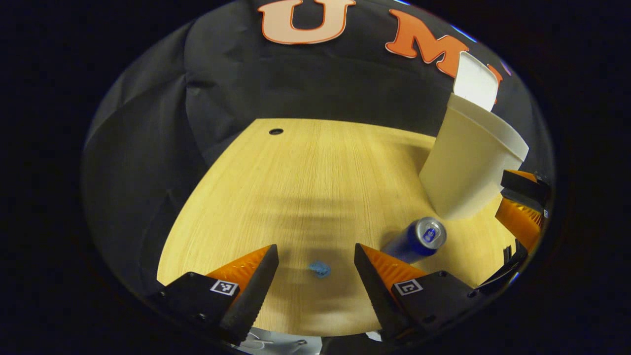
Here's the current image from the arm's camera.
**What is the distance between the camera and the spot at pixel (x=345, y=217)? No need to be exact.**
~25 cm.

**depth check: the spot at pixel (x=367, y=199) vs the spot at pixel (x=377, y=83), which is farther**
The spot at pixel (x=377, y=83).

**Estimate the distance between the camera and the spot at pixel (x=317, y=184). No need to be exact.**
~31 cm.

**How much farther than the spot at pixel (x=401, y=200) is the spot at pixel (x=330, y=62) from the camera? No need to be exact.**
~10 cm.

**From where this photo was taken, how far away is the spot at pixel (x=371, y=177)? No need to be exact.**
~33 cm.

